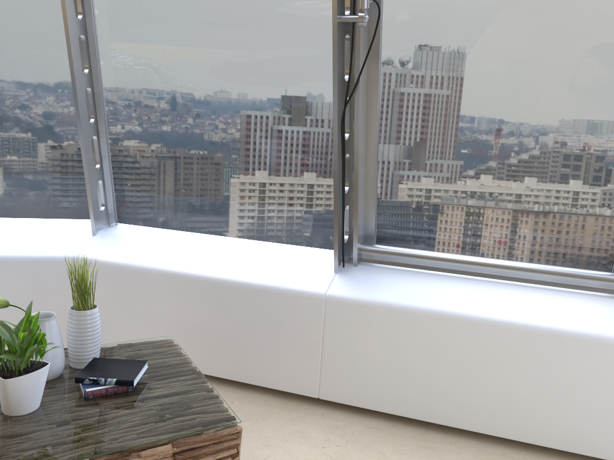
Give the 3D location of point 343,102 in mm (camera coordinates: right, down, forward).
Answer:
(181, -625, 2609)

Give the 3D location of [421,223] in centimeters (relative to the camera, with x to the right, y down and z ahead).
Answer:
(64, -4, 297)

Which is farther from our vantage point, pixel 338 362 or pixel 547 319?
pixel 338 362

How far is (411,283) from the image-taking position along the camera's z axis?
2782 millimetres

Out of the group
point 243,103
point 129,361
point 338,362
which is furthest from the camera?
point 243,103

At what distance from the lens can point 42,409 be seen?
186 cm

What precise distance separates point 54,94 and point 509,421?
313 cm

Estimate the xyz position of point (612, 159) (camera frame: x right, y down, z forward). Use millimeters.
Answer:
(1450, -334, 2524)

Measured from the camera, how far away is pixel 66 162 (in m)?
3.45

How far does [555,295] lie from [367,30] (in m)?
1.59

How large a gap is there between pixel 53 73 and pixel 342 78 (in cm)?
182

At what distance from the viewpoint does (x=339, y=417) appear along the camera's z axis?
2748 millimetres

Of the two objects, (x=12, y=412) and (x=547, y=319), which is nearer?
(x=12, y=412)

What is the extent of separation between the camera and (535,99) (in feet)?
8.26

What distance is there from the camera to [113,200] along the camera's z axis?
3.58 meters

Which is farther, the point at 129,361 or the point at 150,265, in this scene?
the point at 150,265

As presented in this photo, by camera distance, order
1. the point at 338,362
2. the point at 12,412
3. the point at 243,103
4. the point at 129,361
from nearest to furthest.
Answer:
1. the point at 12,412
2. the point at 129,361
3. the point at 338,362
4. the point at 243,103

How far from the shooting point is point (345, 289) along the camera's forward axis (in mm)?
2751

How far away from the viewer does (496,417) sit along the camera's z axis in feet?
8.35

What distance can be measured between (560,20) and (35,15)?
2.77m

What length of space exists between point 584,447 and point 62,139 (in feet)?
11.0

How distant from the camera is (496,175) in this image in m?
2.73

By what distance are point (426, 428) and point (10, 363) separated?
6.30ft
